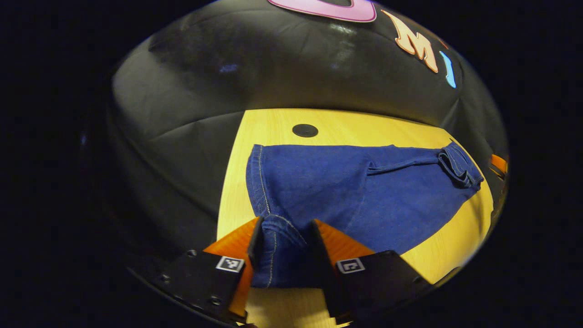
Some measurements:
Query: Locate the blue denim jeans with one point. Answer in JSON.
Result: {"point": [364, 191]}
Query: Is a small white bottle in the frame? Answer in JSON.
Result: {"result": false}
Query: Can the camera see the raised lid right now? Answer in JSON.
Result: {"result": false}
